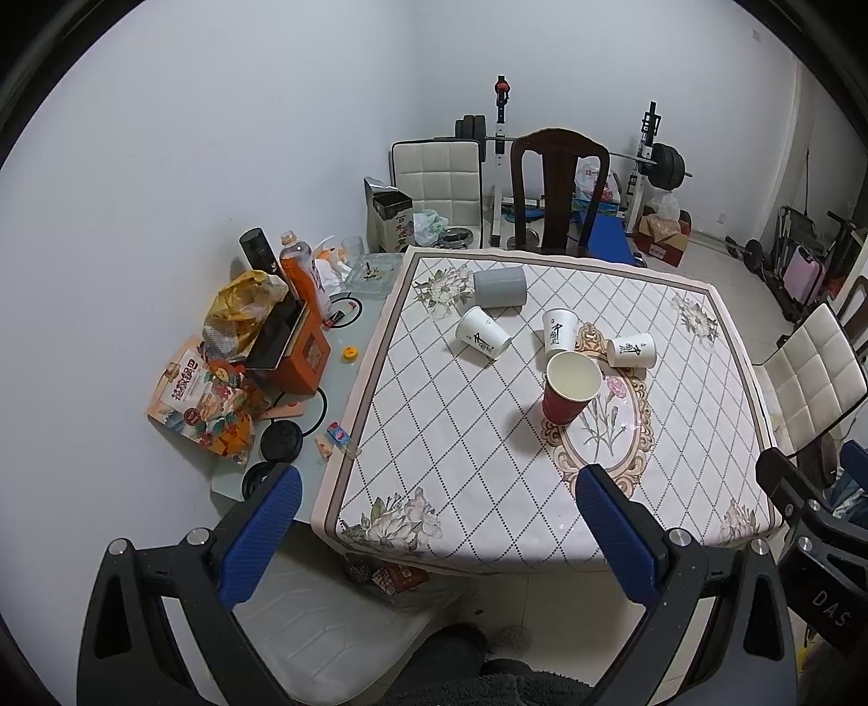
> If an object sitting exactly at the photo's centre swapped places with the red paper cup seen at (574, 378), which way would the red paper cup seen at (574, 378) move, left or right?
Left
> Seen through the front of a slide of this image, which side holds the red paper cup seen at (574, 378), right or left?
Right
